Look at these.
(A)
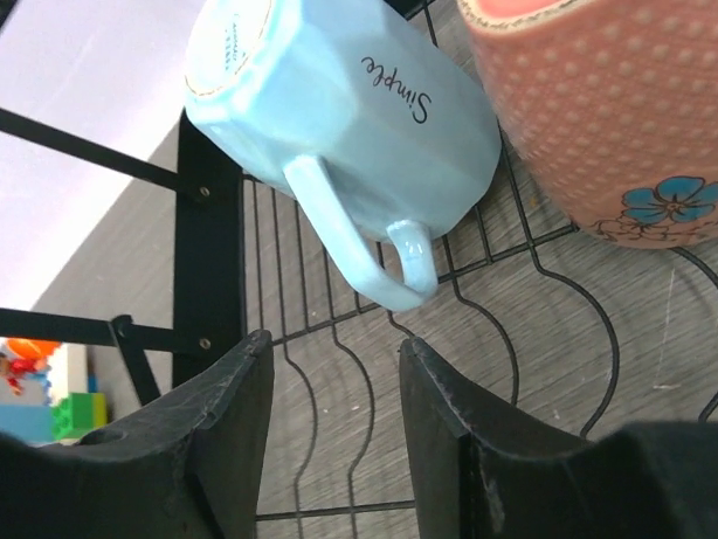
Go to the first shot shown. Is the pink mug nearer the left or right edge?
Right
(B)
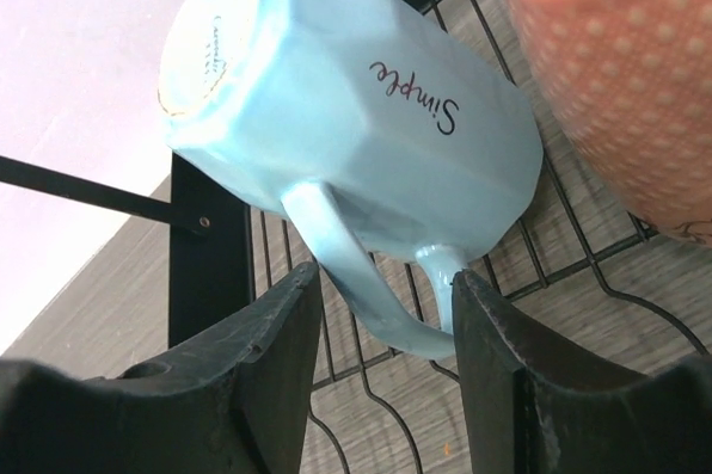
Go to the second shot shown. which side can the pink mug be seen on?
Right
